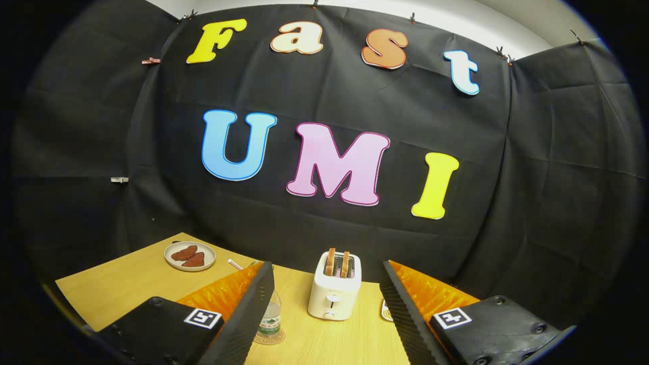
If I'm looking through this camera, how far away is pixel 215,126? approx. 81.6 cm
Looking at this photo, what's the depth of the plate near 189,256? approx. 66.9 cm
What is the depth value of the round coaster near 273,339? approx. 38.0 cm
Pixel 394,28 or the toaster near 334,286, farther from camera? pixel 394,28
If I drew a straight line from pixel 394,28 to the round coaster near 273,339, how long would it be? approx. 136.0 cm
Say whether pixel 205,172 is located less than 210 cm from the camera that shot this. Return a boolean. true
